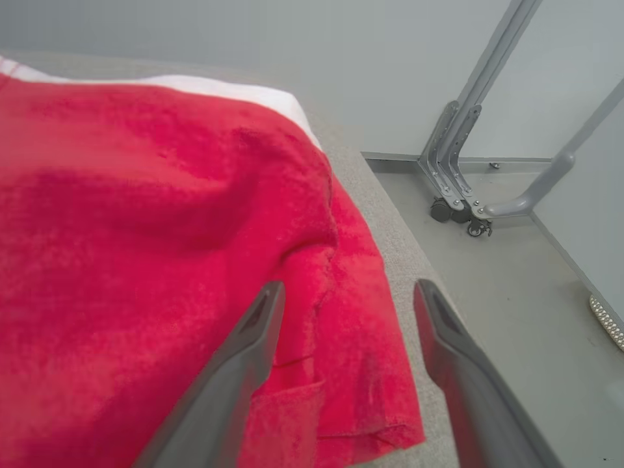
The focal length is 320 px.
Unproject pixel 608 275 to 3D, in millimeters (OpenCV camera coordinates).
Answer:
(647, 87, 626)

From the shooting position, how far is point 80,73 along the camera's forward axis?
0.266 m

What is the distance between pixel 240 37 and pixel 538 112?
2.717ft

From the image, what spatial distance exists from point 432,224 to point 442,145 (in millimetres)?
236

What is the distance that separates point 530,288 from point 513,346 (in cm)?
20.0

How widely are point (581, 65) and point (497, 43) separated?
1.021ft

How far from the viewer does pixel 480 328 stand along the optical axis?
0.610 metres

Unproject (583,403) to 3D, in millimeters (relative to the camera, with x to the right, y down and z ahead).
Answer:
(523, 327, 536)

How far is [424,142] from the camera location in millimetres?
875

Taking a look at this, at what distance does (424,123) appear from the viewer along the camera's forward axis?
2.709 feet

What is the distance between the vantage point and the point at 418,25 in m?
0.643

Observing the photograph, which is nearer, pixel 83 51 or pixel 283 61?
pixel 83 51

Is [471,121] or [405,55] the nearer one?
[405,55]

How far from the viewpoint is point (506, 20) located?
0.665m

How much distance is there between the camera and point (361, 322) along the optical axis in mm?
135

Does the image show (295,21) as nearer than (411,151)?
Yes

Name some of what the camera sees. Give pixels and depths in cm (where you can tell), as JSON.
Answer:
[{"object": "garment", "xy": [121, 228]}, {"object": "floor", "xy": [531, 312], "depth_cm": 67.2}]

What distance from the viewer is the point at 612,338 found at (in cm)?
66.3
